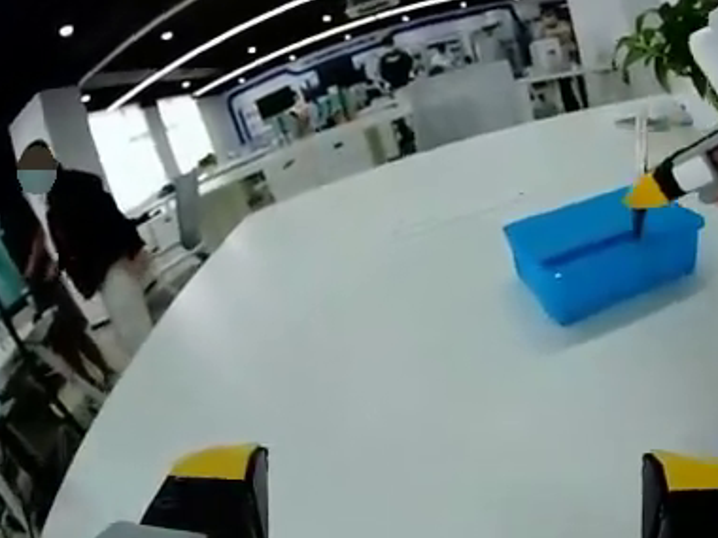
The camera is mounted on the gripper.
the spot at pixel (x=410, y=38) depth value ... 4.584 m
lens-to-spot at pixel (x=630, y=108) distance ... 0.871 m
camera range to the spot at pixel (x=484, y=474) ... 0.219 m
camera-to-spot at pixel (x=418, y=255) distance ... 0.523 m
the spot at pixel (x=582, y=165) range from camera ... 0.605 m
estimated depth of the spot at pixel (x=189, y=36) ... 4.170 m
